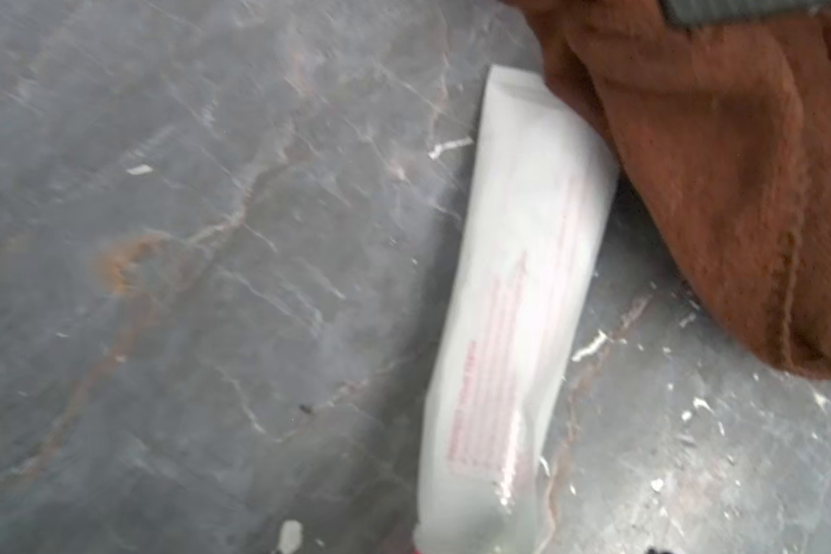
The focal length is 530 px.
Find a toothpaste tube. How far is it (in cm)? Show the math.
Location: (520, 309)
Edges: (435, 365), (559, 388)
Span in pixels = √((559 - 435)² + (388 - 365)²) = 126 px
Actual span ≈ 3.3 cm
Distance from the camera = focal length · actual span / span in pixels = 530 · 3.3 / 126 = 13.9 cm
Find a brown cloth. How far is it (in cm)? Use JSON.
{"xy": [772, 193], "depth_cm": 13.0}
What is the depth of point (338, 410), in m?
0.14
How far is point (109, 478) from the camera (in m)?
0.13
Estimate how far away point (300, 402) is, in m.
0.14
